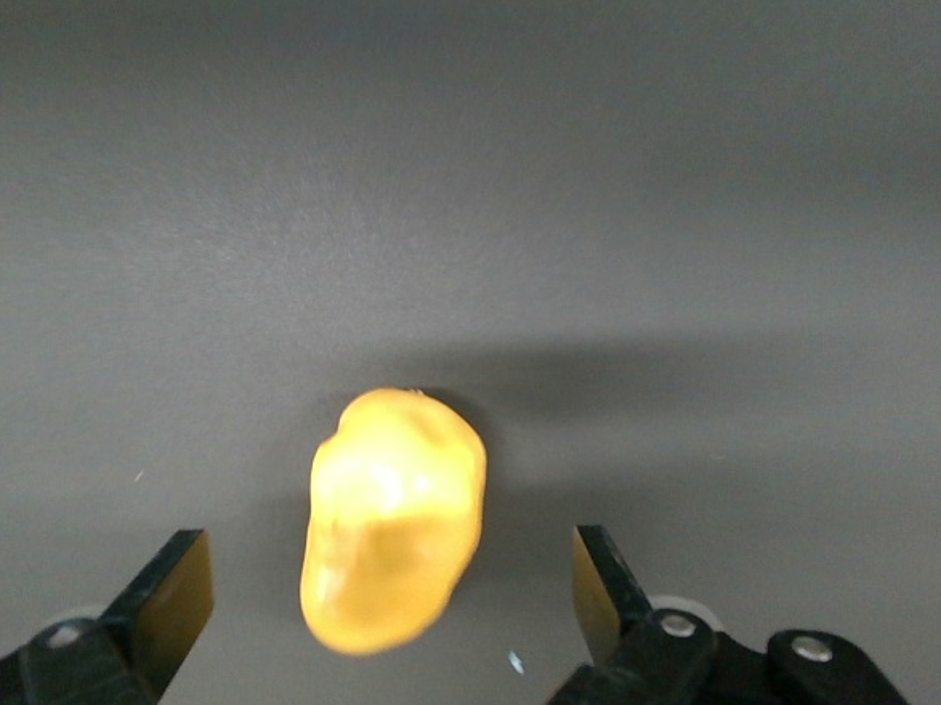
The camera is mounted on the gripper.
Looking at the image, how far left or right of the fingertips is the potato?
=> left by 0.3 centimetres
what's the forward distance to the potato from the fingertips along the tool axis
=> approximately 3.4 centimetres
